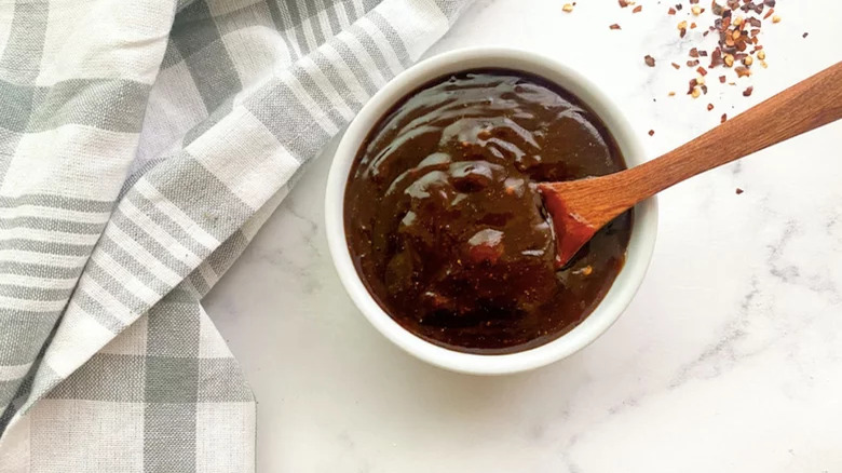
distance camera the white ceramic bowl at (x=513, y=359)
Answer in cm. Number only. 44.5
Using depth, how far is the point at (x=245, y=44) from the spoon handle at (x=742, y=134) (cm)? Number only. 19.2
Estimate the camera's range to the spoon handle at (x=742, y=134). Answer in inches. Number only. 17.0
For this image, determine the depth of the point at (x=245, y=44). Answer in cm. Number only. 49.7
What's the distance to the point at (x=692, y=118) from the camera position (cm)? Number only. 50.2
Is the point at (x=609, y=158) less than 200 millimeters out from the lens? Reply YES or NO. NO.
